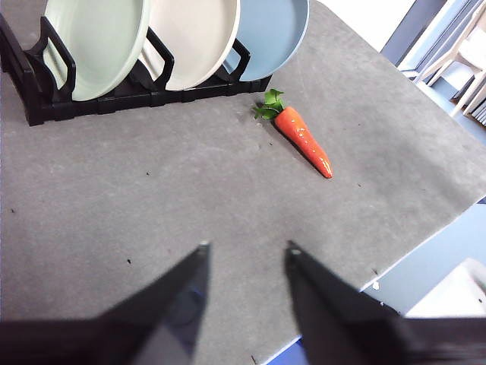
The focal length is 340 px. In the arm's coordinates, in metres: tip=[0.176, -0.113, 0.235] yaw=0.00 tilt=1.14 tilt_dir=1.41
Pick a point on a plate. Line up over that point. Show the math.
Plate: at (102, 32)
Going straight down, the gripper lands: below the picture
Gap right in the picture ≈ -0.151 m
Gap up in the picture ≈ 0.372 m
Picture right, in the arm's axes = (cos(yaw), sin(yaw)) = (cos(0.00), sin(0.00)) = (1.000, 0.000)
Picture up, in the arm's axes = (-sin(yaw), cos(yaw)) = (0.000, 1.000)
Move = gap right * picture right + gap up * picture up = -0.151 * (1.000, 0.000) + 0.372 * (0.000, 1.000) = (-0.151, 0.372) m
New position = tip + move = (0.176, -0.113) + (-0.151, 0.372) = (0.025, 0.259) m
Distance to move = sqrt((-0.151)^2 + 0.372^2) = 0.401 m
Lined up to begin with (within 0.02 m)? 0.401 >= 0.02, so no
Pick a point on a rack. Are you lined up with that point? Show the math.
Rack: at (46, 102)
Going straight down, the gripper lands: below the picture
Gap right in the picture ≈ -0.190 m
Gap up in the picture ≈ 0.288 m
Picture right, in the arm's axes = (cos(yaw), sin(yaw)) = (cos(0.00), sin(0.00)) = (1.000, 0.000)
Picture up, in the arm's axes = (-sin(yaw), cos(yaw)) = (0.000, 1.000)
Move = gap right * picture right + gap up * picture up = -0.190 * (1.000, 0.000) + 0.288 * (0.000, 1.000) = (-0.190, 0.288) m
New position = tip + move = (0.176, -0.113) + (-0.190, 0.288) = (-0.014, 0.175) m
Distance to move = sqrt((-0.190)^2 + 0.288^2) = 0.345 m
Lined up (within 0.02 m)? 0.345 >= 0.02, so no
